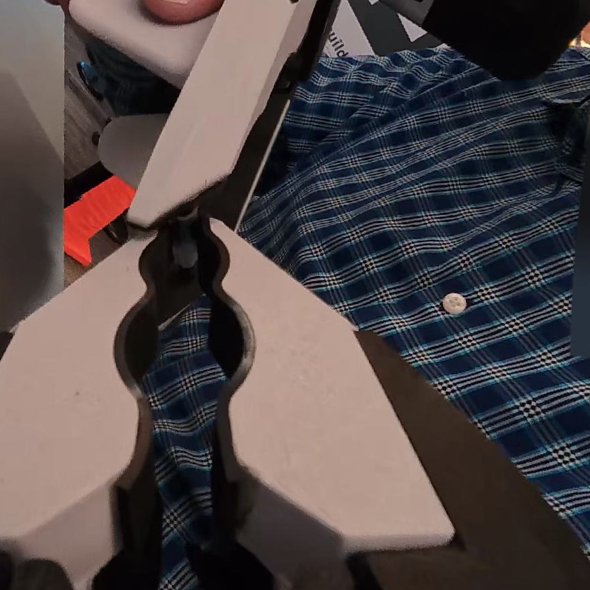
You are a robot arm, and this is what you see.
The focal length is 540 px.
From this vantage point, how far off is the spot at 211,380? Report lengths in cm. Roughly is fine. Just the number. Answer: 28
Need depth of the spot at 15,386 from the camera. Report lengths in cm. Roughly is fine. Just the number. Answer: 8
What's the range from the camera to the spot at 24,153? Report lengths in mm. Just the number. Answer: 383
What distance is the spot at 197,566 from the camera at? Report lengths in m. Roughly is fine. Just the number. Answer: 0.24
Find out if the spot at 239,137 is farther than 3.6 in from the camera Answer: yep
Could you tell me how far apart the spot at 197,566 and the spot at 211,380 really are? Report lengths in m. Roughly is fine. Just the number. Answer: 0.09
